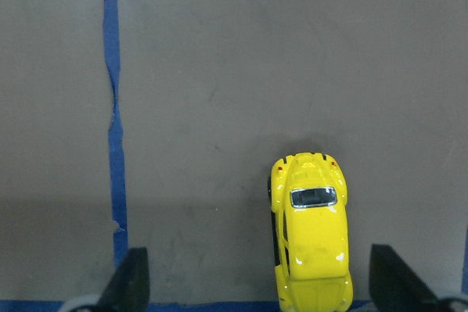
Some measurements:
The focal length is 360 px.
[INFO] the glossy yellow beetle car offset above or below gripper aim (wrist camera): 18 mm up
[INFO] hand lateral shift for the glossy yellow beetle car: 33 mm right
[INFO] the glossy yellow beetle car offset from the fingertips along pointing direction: 54 mm
